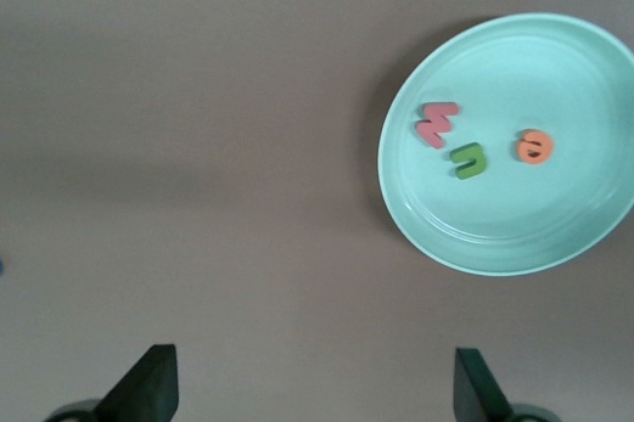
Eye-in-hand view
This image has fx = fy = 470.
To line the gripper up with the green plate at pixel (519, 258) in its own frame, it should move 148 mm to the right and 23 mm down.
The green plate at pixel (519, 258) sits 379 mm from the camera.
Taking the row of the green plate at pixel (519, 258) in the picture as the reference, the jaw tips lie below it.
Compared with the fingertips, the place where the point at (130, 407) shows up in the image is lower.
